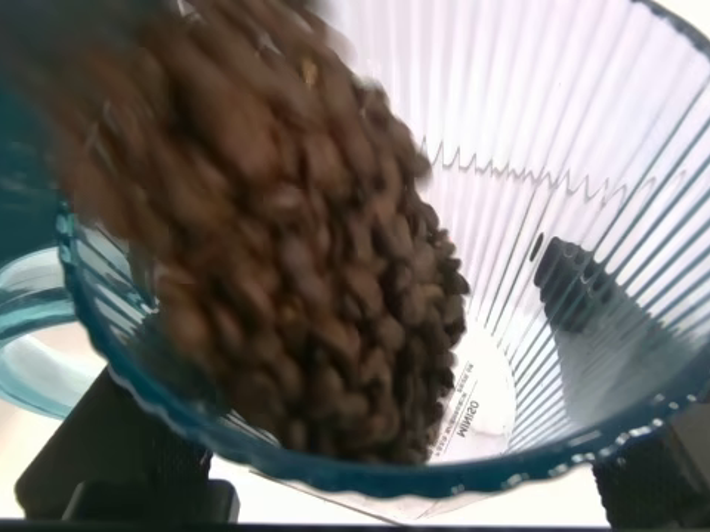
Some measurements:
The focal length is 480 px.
- distance camera to the point at (15, 424): 9.2 in
- the point at (12, 423) camera depth: 9.1 in
- measured distance the point at (12, 423) to the point at (92, 461): 8.4 in
- point-to-point distance the point at (15, 424)–the point at (25, 454): 0.9 in
- measured depth of the point at (92, 461): 2.7 in
- depth difference (the point at (25, 454) farther than the point at (101, 463)): 6.9 in
- line length the point at (28, 436) to the point at (101, 463): 8.9 in
- distance camera to the point at (28, 436): 9.6 in
